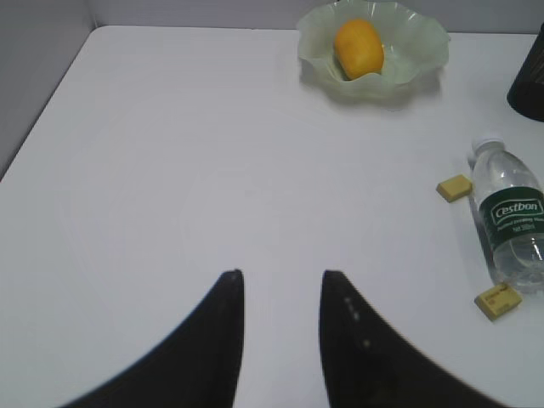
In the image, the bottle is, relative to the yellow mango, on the right.
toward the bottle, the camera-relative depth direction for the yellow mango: closer
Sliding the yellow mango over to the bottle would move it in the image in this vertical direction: down.
